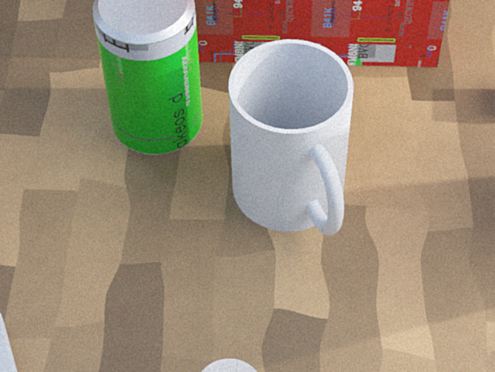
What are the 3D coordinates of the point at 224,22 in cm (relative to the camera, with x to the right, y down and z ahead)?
(-1.7, -11.9, 81.3)

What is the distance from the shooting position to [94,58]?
853 mm

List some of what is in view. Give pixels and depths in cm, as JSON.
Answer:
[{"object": "mug", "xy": [290, 157], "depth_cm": 69.1}]

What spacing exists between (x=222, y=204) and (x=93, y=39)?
0.618 feet

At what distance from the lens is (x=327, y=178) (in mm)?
674

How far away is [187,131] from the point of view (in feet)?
2.579

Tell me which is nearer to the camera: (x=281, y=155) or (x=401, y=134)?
(x=281, y=155)

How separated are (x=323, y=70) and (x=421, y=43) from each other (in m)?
0.129

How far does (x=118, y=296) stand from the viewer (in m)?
0.728

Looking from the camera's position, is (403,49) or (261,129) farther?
(403,49)

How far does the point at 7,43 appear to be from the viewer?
2.834 ft

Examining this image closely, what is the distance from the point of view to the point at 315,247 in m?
0.749

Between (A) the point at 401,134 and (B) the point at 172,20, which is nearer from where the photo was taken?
(B) the point at 172,20

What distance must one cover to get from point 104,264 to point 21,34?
22.8 cm

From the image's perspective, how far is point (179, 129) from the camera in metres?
0.777

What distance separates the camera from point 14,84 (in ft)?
2.750

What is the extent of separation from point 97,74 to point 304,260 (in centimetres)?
22.6

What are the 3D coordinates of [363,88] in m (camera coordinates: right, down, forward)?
(0.087, -0.073, 0.832)
